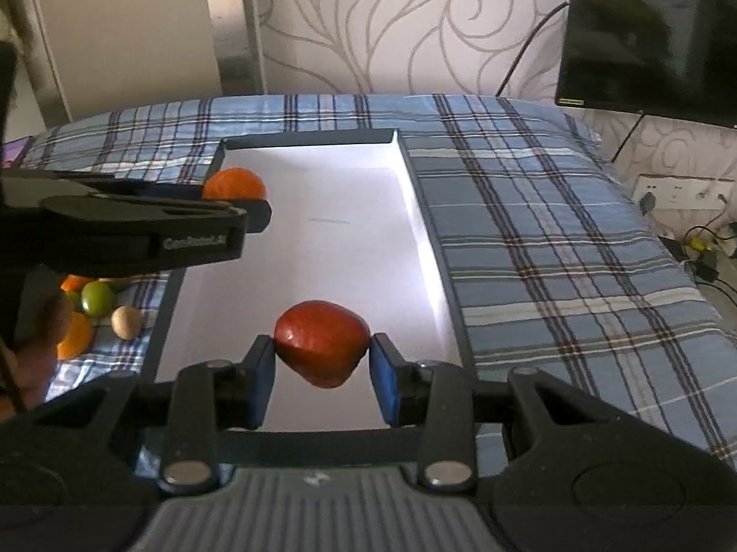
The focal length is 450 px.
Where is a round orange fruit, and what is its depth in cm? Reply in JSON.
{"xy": [230, 183], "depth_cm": 25.3}
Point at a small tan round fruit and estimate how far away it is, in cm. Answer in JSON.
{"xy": [127, 318], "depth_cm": 28.6}
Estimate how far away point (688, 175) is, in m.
0.72
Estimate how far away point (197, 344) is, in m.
0.28
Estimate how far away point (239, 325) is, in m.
0.29
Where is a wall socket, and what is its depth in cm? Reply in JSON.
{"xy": [672, 191], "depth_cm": 74.7}
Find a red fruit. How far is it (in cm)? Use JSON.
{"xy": [320, 339], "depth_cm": 13.5}
